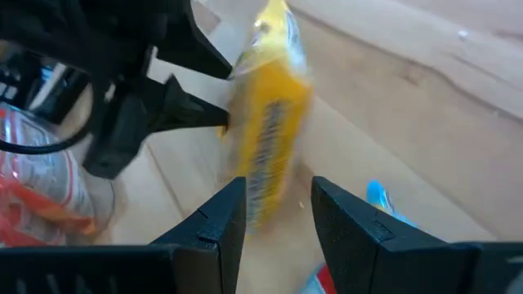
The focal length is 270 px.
How far in front of the end effector tip, along its axis, is the yellow packet at (x=273, y=88) in millimetres?
=> 63
Give me the side offset to the yellow packet at (x=273, y=88), measured from the fingertips. Use millimetres.
=> left by 2
Please tell me how far I should go up or down in the tool frame to center on the yellow packet at (x=273, y=88). Use millimetres.
=> up by 32
